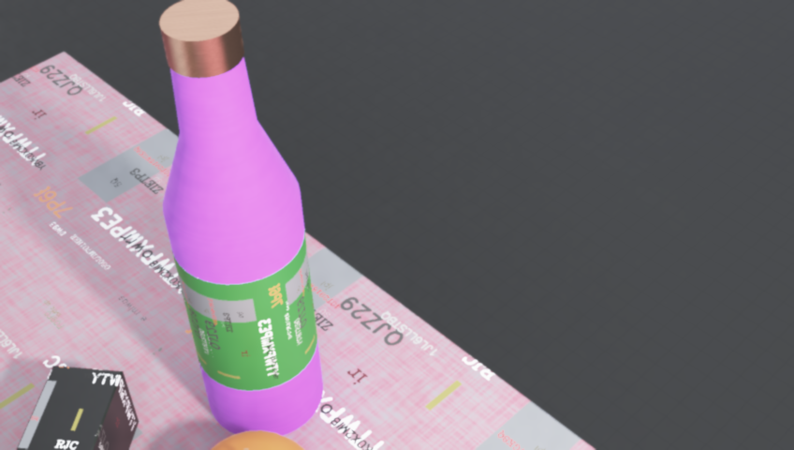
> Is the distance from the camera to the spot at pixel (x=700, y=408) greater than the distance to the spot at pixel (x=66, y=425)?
yep
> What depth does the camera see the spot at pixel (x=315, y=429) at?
Its depth is about 56.6 cm.
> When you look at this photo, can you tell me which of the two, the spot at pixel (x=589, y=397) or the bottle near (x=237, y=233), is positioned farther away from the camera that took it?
The more distant is the spot at pixel (x=589, y=397).
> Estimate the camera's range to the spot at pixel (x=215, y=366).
52.9 cm, roughly.
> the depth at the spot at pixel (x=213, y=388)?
The camera is 54.7 cm from the spot at pixel (x=213, y=388).
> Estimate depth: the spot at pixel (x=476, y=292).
Looks like 169.3 cm.
